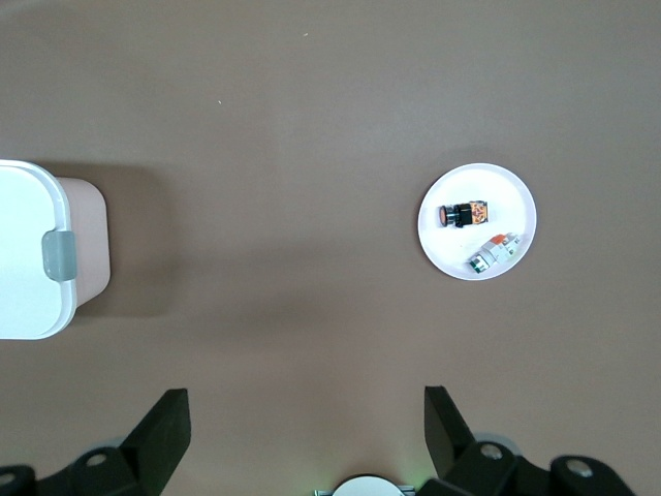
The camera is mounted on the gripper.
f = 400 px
Question: please estimate depth for point x=210, y=432
Answer: About 72.2 cm.

Question: Could you estimate how far point x=102, y=366 is from the camera?
Answer: About 70.7 cm.

Question: Out of point x=525, y=50 and point x=234, y=389, which one is the farther away?
Answer: Point x=234, y=389.

